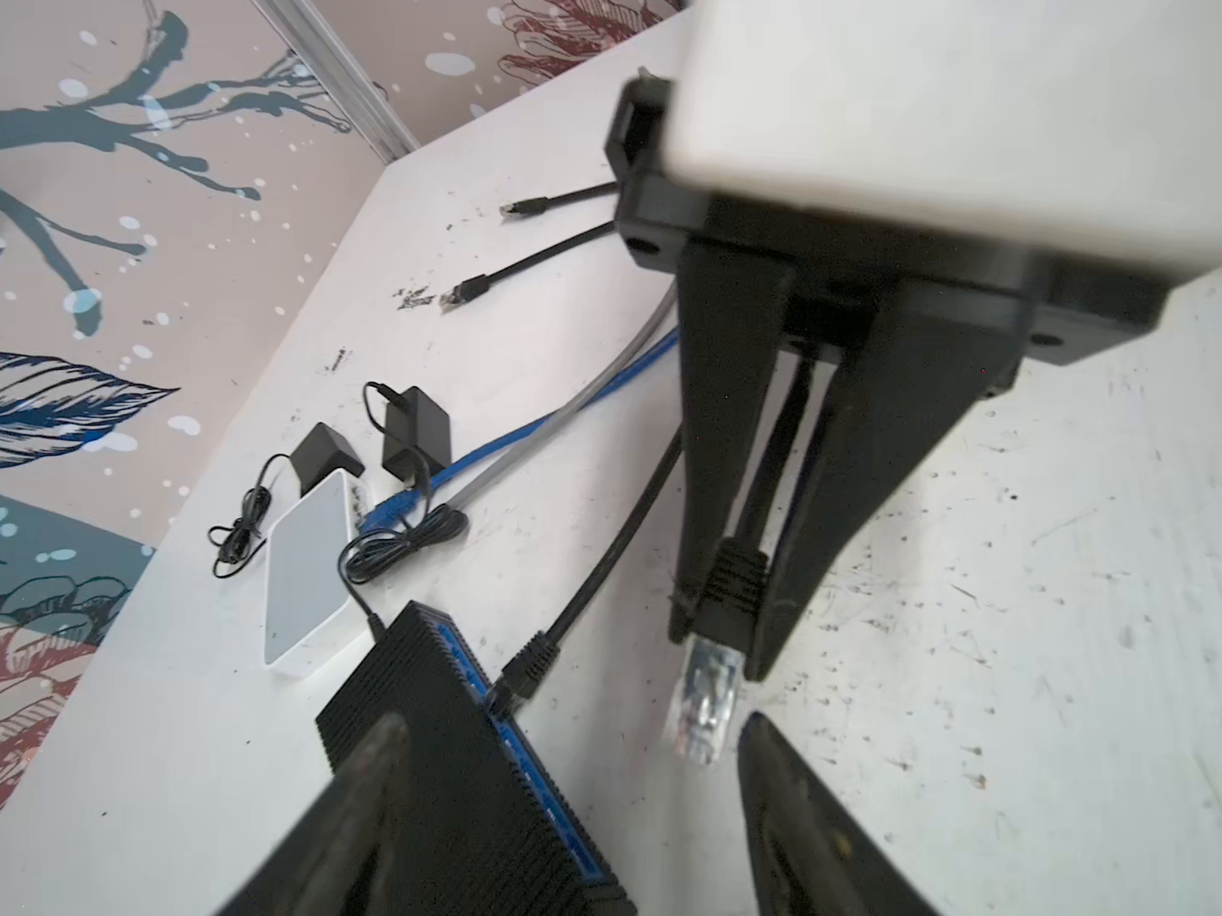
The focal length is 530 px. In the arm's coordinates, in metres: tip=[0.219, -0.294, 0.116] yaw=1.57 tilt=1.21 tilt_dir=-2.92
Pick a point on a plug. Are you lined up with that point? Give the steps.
Plug: at (705, 701)
Where the gripper would land if lowered straight down: (738, 805)
Gap right in the image: about 0.019 m, ignoring height (the point only appears left of the landing spot because of the viewpoint)
Gap up in the image: about 0.008 m
Image right, in the arm's axes = (cos(yaw), sin(yaw)) = (cos(1.57), sin(1.57)) = (0.001, 1.000)
Image up, in the arm's axes = (-sin(yaw), cos(yaw)) = (-1.000, 0.001)
Move = gap right * image right + gap up * image up = 0.019 * (0.001, 1.000) + 0.008 * (-1.000, 0.001) = (-0.008, 0.019) m
Goal = tip + move = (0.219, -0.294) + (-0.008, 0.019) = (0.211, -0.275) m
Distance to move = sqrt((-0.008)^2 + 0.019^2) = 0.021 m
Lined up (within 0.02 m)? 0.021 >= 0.02, so no
